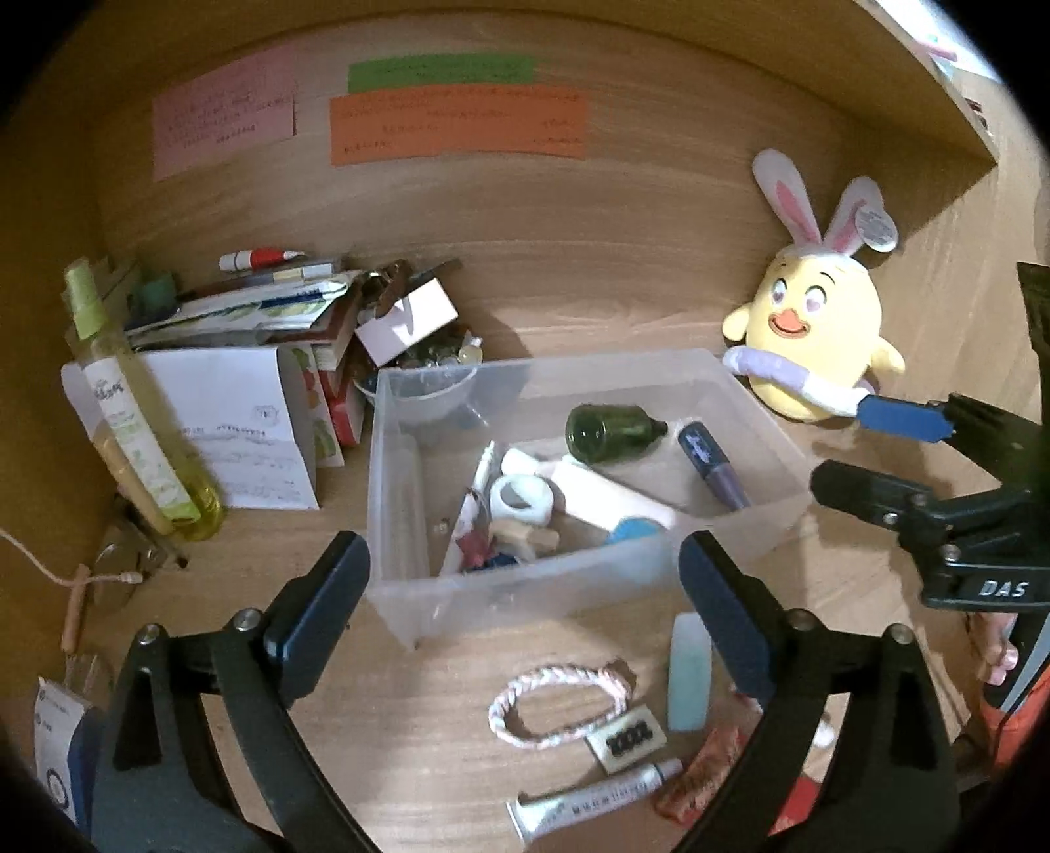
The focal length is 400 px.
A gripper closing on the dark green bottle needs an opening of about 3.9 cm.
